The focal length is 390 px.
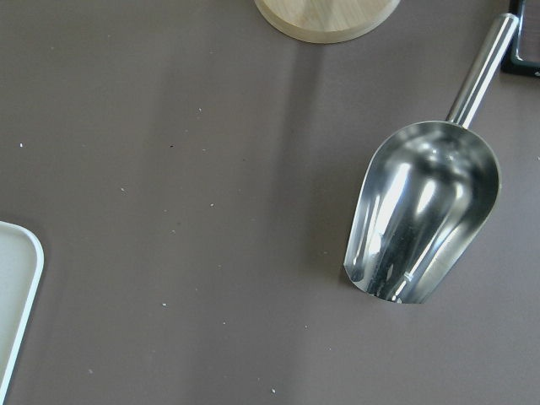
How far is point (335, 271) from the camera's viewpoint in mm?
331

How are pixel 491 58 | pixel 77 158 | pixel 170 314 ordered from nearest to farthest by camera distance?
pixel 491 58 → pixel 170 314 → pixel 77 158

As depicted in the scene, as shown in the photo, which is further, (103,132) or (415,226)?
(103,132)

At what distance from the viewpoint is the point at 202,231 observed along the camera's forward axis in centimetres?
34.7

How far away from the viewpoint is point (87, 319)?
0.34m

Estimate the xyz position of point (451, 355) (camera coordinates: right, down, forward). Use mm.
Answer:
(145, 124, 312)

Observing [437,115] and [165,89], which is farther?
[165,89]

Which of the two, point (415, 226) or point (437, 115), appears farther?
point (437, 115)

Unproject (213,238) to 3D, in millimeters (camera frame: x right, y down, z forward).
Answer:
(-51, 33, 345)

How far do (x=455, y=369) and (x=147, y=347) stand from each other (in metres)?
0.26

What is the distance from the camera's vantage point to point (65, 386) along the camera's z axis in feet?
1.10

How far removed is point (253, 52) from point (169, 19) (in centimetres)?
9.3

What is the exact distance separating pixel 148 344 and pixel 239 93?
0.782 feet

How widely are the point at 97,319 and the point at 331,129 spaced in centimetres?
26.7

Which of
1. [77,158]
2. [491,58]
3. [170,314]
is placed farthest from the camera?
[77,158]

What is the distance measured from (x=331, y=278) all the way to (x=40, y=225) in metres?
0.27

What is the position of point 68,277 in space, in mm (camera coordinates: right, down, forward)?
(-182, 68, 351)

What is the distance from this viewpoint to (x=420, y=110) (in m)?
0.35

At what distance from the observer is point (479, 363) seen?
0.31m

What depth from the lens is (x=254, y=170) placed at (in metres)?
0.35

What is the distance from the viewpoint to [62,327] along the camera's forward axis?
0.34 meters

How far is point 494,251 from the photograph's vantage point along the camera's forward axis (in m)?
0.32

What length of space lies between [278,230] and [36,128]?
0.838 ft
